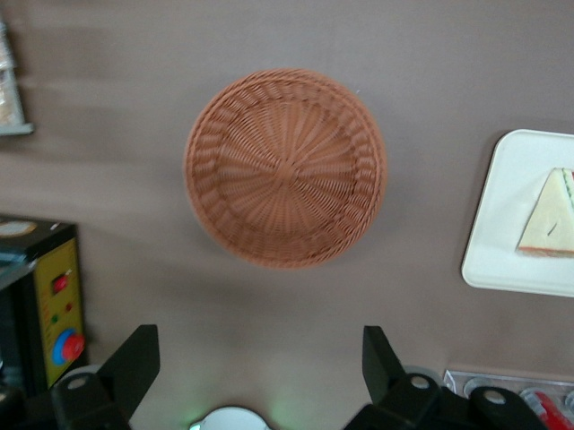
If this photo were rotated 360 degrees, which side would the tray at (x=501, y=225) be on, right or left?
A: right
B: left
A: right
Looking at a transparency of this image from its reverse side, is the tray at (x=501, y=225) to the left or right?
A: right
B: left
B: left
